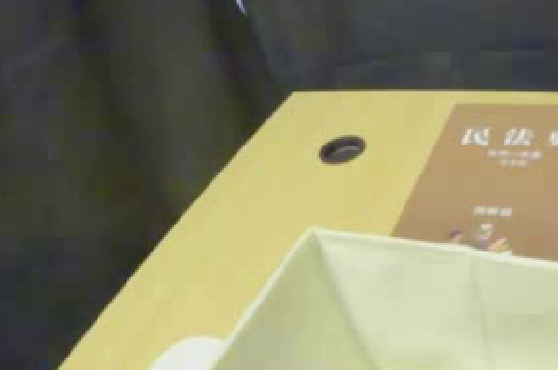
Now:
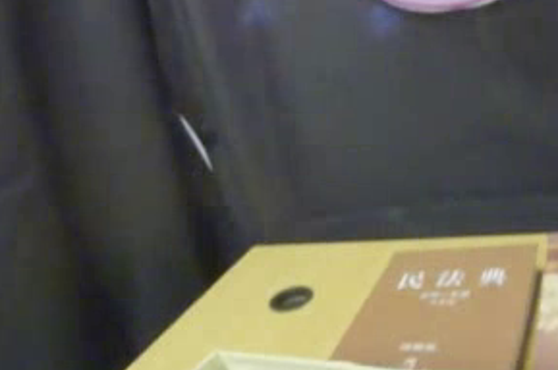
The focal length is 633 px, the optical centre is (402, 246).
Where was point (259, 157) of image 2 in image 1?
[299, 1]
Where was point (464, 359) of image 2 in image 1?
[543, 228]
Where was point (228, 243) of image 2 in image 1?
[266, 88]
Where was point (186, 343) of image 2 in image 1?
[236, 200]
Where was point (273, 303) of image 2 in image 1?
[323, 153]
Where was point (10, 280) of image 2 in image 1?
[41, 147]
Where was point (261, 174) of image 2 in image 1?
[300, 18]
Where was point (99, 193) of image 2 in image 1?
[130, 49]
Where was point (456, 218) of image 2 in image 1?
[506, 76]
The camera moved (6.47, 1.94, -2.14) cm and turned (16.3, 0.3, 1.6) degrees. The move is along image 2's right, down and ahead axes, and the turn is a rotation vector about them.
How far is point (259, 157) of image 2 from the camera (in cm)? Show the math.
Same point in image 1: (299, 1)
Lens distortion: too large to triangulate
Depth ≈ 106.6 cm
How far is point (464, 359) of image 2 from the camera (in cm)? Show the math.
Same point in image 1: (543, 228)
Lens distortion: too large to triangulate
Depth ≈ 51.0 cm
